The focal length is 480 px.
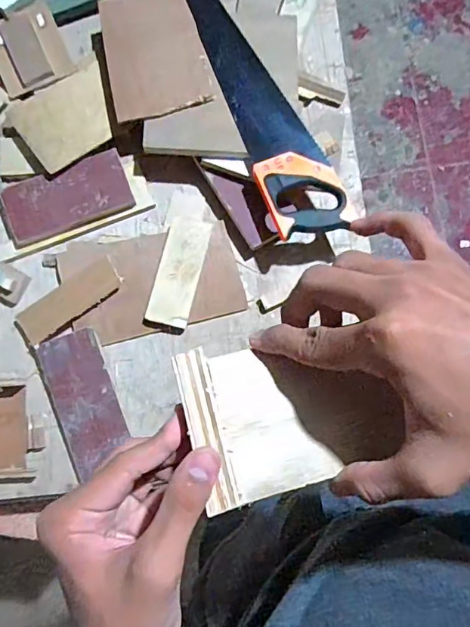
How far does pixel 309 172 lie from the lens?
0.708 meters

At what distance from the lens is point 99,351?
0.731m

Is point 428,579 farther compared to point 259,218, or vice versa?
point 259,218

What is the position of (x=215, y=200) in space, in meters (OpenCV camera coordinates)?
(-0.031, -0.183, 0.782)

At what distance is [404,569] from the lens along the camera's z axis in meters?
0.320

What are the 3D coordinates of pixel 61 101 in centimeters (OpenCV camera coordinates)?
(-27.9, -34.1, 77.6)

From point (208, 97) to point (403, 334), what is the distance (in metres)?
0.630

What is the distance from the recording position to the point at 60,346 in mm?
725

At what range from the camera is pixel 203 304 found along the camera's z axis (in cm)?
75.3

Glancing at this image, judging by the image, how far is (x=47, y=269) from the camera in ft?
2.528

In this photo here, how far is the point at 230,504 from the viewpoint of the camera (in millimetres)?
253

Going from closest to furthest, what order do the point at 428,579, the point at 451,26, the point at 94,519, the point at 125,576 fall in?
the point at 125,576
the point at 94,519
the point at 428,579
the point at 451,26

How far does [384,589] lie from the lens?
303 millimetres

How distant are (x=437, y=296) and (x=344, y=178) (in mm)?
619

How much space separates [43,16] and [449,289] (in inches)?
33.46

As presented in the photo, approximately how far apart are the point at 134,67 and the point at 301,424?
2.225 feet

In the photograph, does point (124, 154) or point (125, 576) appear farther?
point (124, 154)

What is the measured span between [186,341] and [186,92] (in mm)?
379

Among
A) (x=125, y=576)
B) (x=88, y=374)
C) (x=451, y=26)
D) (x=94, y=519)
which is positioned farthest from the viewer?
(x=451, y=26)

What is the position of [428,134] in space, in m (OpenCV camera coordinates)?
(0.584, -0.540, 1.446)

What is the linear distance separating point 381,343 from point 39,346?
2.071 ft

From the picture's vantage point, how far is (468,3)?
59.41 inches

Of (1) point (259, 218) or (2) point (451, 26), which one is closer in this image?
(1) point (259, 218)
